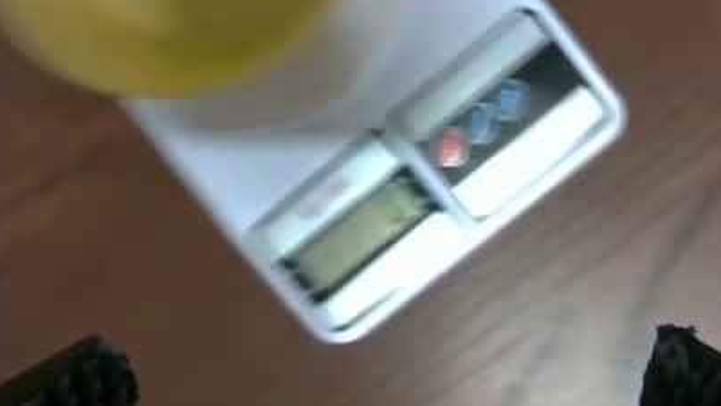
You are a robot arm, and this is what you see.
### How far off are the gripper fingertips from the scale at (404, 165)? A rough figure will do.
0.14 meters

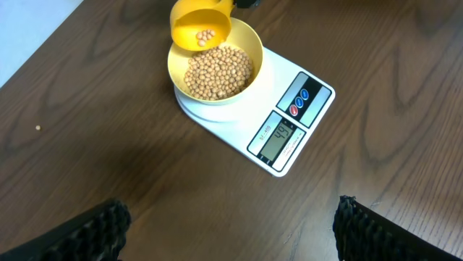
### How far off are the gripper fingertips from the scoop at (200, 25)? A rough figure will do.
0.22 meters

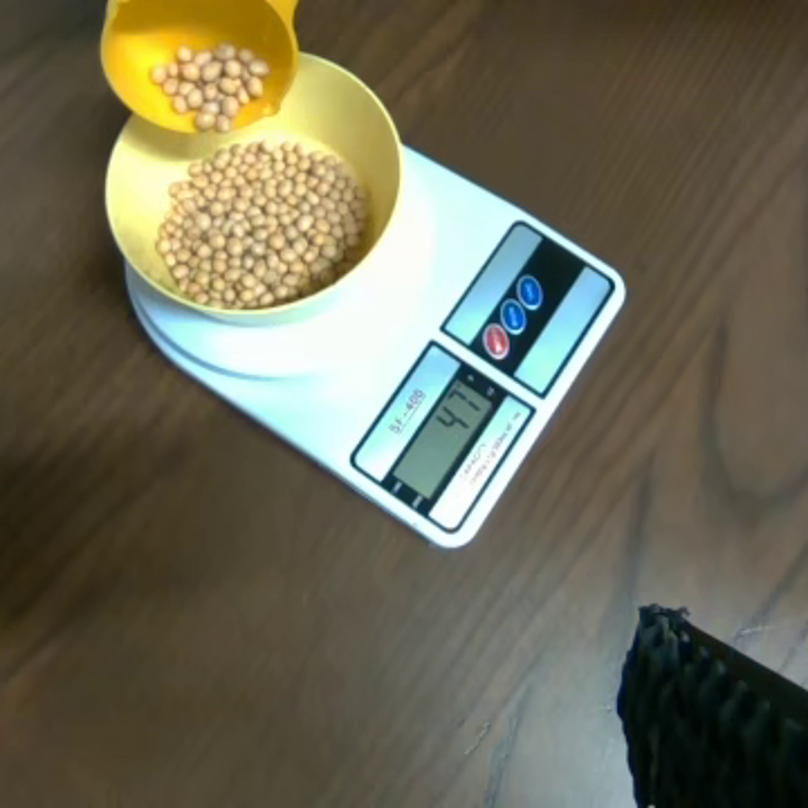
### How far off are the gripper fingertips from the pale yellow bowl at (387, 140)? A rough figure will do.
0.24 meters

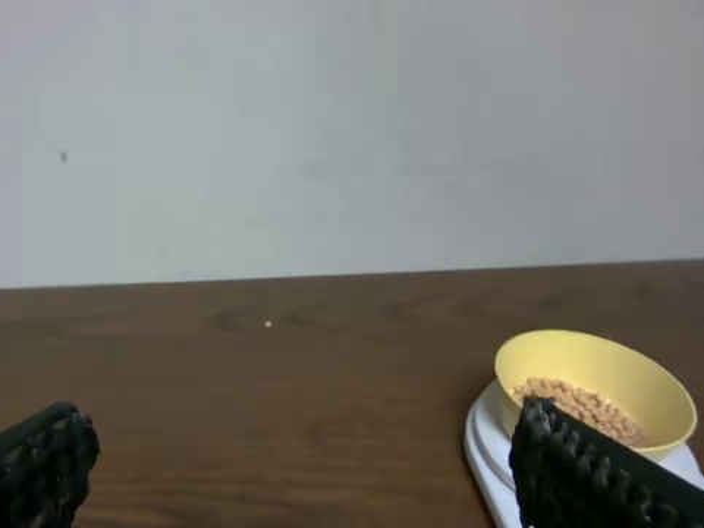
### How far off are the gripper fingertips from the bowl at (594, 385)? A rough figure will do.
0.35 meters

